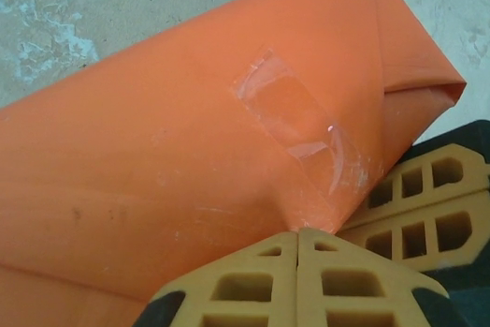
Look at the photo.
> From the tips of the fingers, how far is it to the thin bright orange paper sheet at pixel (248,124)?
I'd put it at 3.4 centimetres.
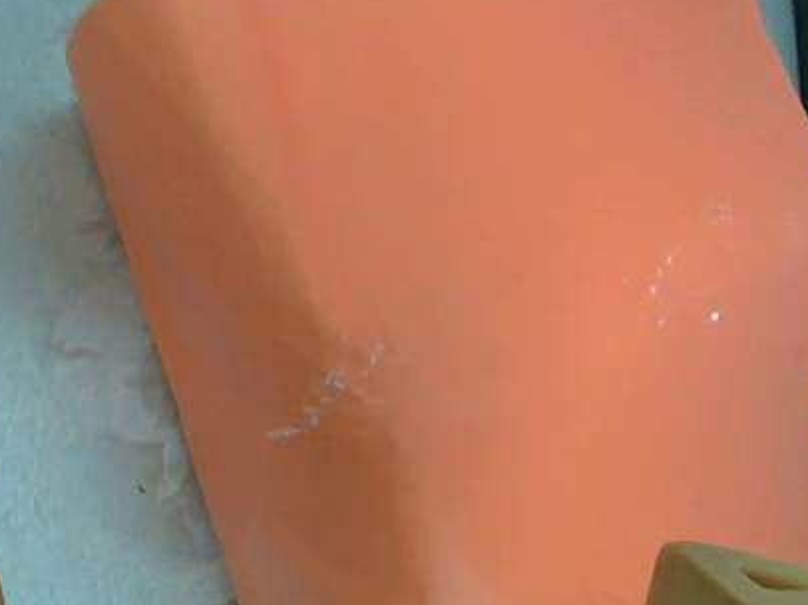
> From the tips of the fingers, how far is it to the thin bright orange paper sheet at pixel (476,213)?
I'd put it at 6.2 centimetres.
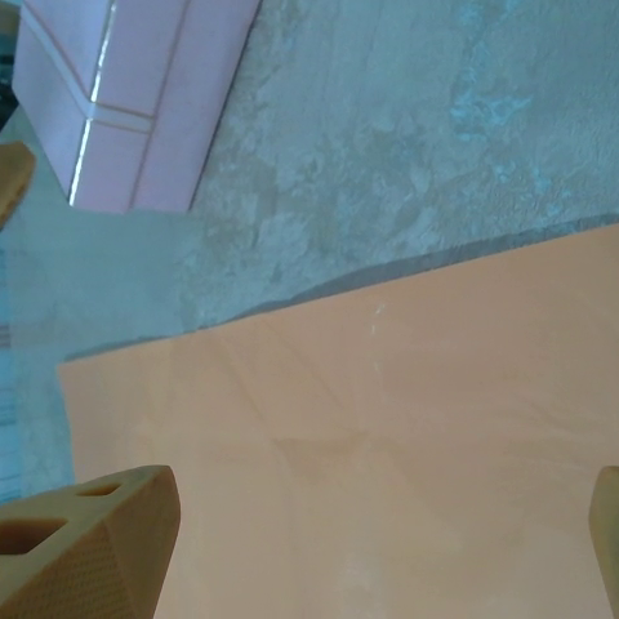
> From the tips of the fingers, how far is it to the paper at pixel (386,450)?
I'd put it at 12.7 centimetres.
